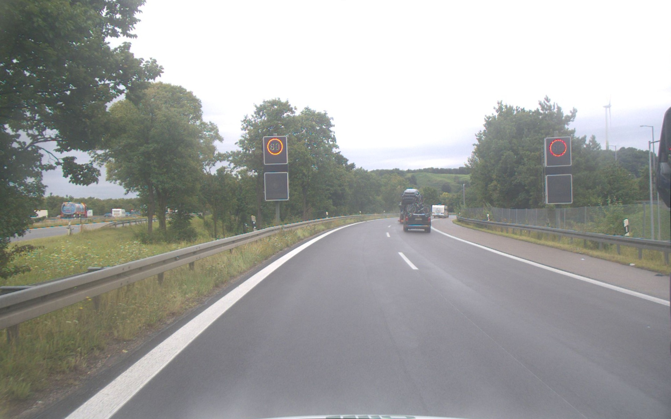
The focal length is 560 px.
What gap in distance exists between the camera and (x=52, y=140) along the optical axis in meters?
11.5

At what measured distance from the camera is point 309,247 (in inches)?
882

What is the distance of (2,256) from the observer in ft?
29.3

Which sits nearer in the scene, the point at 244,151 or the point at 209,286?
the point at 209,286

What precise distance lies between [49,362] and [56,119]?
651 cm

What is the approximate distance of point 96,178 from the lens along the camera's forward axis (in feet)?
37.9

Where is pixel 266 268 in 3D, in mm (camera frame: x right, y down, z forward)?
(-1894, 1505, 14339)

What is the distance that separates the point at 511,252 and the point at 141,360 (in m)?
18.0

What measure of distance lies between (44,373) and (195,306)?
3.62 m

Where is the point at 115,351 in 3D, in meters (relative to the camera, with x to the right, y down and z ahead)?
(-2.38, 1.47, 5.96)

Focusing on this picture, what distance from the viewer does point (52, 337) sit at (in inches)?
230

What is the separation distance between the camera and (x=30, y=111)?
11928mm

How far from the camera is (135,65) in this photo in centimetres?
950

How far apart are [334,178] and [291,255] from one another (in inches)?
1852

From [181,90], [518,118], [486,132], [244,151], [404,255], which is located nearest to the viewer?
[404,255]

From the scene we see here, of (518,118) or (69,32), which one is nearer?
(69,32)

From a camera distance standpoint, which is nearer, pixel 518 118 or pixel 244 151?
pixel 244 151

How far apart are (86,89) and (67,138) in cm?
182

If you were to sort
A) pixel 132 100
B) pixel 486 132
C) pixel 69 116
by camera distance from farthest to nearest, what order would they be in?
1. pixel 486 132
2. pixel 69 116
3. pixel 132 100

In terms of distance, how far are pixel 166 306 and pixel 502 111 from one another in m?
61.9

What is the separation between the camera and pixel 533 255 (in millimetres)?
20448

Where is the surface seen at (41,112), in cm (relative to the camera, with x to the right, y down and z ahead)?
(-539, -160, 1015)

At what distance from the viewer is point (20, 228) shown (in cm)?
958
